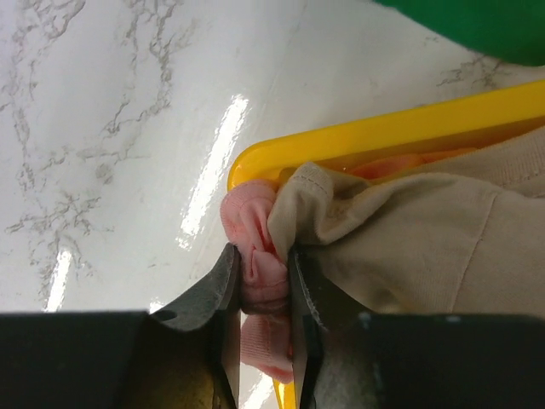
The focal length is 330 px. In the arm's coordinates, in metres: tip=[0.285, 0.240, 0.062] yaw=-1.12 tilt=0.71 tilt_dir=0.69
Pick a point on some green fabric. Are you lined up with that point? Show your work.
Green fabric: at (500, 29)
Spot straight below the gripper: (266, 251)
Gap right in the picture ≈ 0.103 m
Gap up in the picture ≈ 0.099 m
Picture right, in the arm's axes = (cos(yaw), sin(yaw)) = (cos(-1.12), sin(-1.12)) = (0.436, -0.900)
Picture up, in the arm's axes = (-sin(yaw), cos(yaw)) = (0.900, 0.436)
Move = gap right * picture right + gap up * picture up = 0.103 * (0.436, -0.900) + 0.099 * (0.900, 0.436) = (0.134, -0.050) m
New position = tip + move = (0.285, 0.240) + (0.134, -0.050) = (0.419, 0.190) m
Distance to move = sqrt(0.134^2 + (-0.050)^2) = 0.143 m
Lined up (within 0.02 m)? 0.143 >= 0.02, so no
